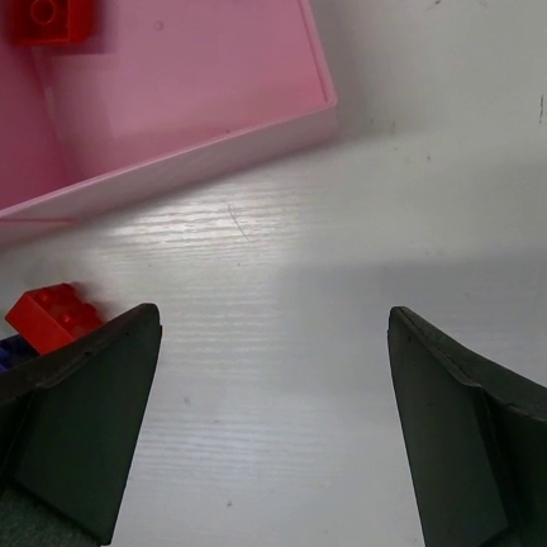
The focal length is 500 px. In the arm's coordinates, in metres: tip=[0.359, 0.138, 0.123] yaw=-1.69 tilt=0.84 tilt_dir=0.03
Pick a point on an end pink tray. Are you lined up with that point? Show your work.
End pink tray: at (153, 162)
Spot straight below the gripper: (314, 281)
Error right in the picture ~ -0.052 m
Error up in the picture ~ 0.051 m
Picture right, in the arm's axes = (cos(yaw), sin(yaw)) = (cos(-1.69), sin(-1.69)) = (-0.119, -0.993)
Picture up, in the arm's axes = (-sin(yaw), cos(yaw)) = (0.993, -0.119)
Move = error right * picture right + error up * picture up = -0.052 * (-0.119, -0.993) + 0.051 * (0.993, -0.119) = (0.057, 0.046) m
New position = tip + move = (0.359, 0.138) + (0.057, 0.046) = (0.416, 0.184) m
Distance to move = sqrt(0.057**2 + 0.046**2) = 0.073 m
Lined up (within 0.02 m)? 0.073 >= 0.02, so no
